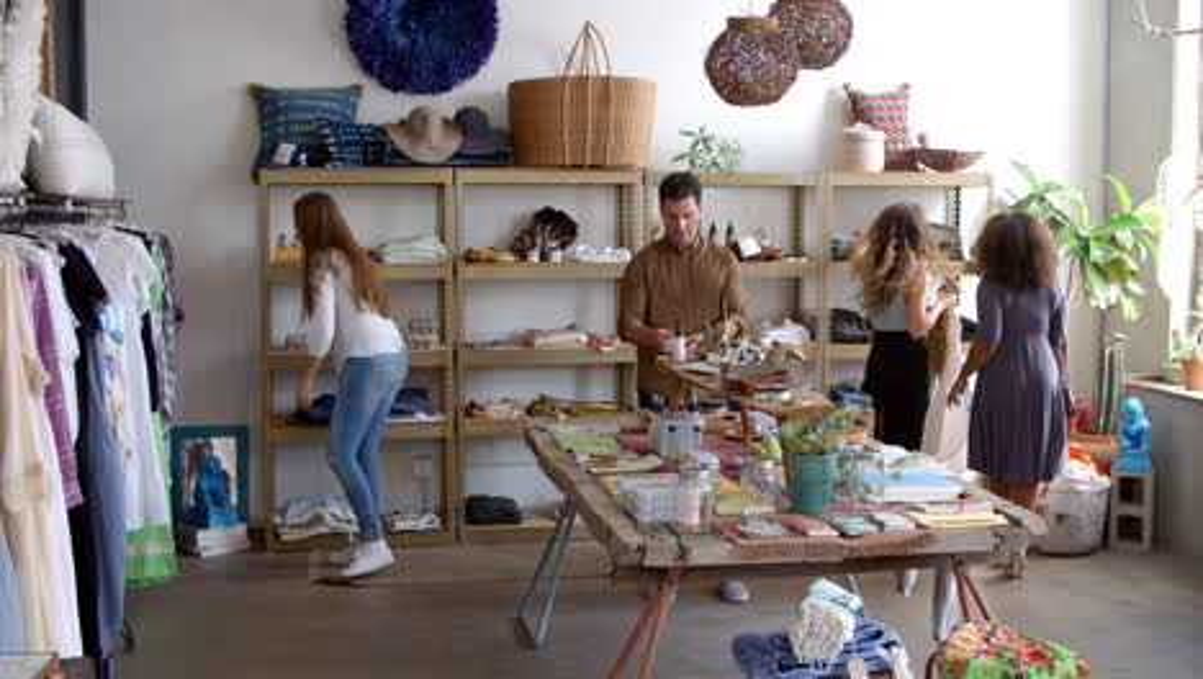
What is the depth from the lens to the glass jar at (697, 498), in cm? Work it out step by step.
Edge pixels: (695, 467), (694, 529)
Actual size across the line of sight ≈ 15.4 cm
Size in pixels = sqrt((695 - 694)^2 + (529 - 467)^2) = 62 px
Focal length ≈ 1400 px
Distance = focal length * actual size / size in pixels = 1400 * 15.4 / 62 = 347.7 cm
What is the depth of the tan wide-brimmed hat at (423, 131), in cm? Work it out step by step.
Edge pixels: (400, 152), (453, 120)
Actual size across the line of sight ≈ 30.0 cm
Size in pixels = sqrt((453 - 400)^2 + (152 - 120)^2) = 62 px
Distance = focal length * actual size / size in pixels = 1400 * 30.0 / 62 = 677.4 cm
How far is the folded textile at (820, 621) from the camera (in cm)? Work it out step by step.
Edge pixels: (835, 582), (802, 663)
Actual size across the line of sight ≈ 20.3 cm
Size in pixels = sqrt((835 - 802)^2 + (663 - 582)^2) = 87 px
Distance = focal length * actual size / size in pixels = 1400 * 20.3 / 87 = 326.7 cm
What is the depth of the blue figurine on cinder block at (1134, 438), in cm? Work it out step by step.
Edge pixels: (1132, 396), (1132, 471)
Actual size across the line of sight ≈ 36.0 cm
Size in pixels = 471 - 396 = 75 px
Distance = focal length * actual size / size in pixels = 1400 * 36.0 / 75 = 672.0 cm
